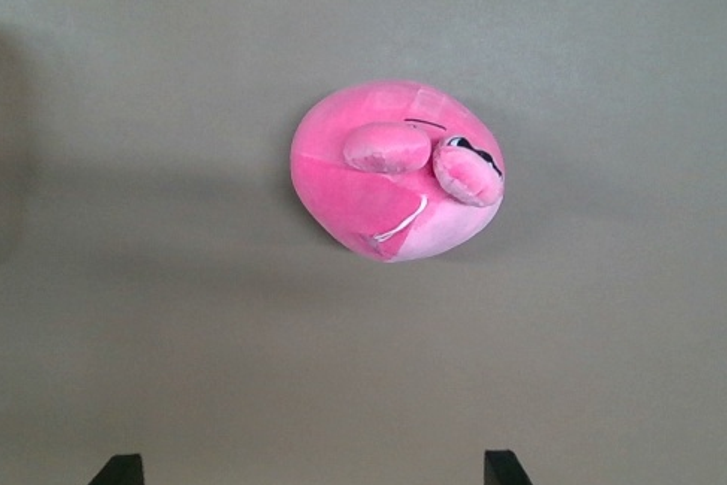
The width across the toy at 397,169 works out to 16.9 centimeters.
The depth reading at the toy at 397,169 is 39.7 centimeters.
